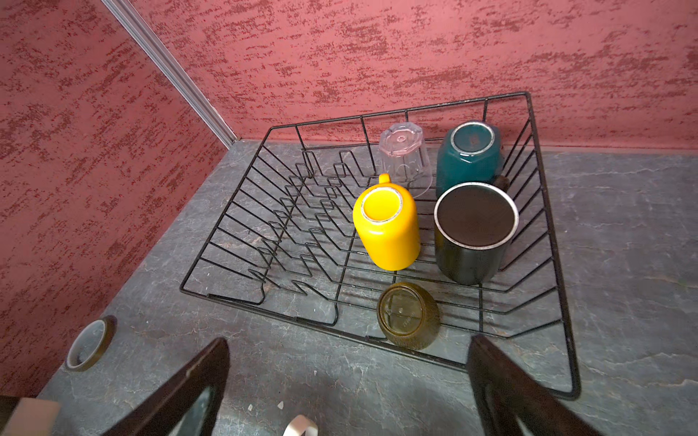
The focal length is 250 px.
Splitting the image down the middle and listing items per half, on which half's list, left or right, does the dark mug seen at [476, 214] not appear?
left
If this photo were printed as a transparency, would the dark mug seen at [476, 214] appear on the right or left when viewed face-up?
right
